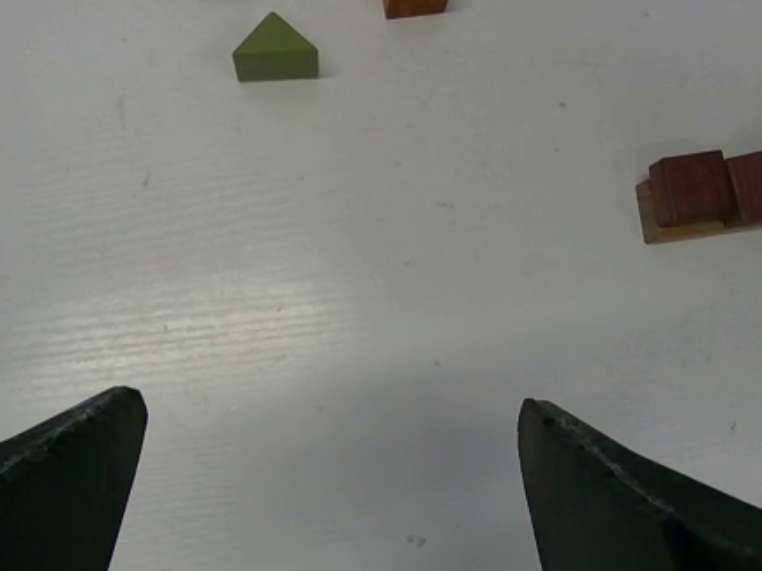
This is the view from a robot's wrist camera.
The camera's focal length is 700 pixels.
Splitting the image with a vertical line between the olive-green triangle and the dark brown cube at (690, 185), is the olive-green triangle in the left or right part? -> left
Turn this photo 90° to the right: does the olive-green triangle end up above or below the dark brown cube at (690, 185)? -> above
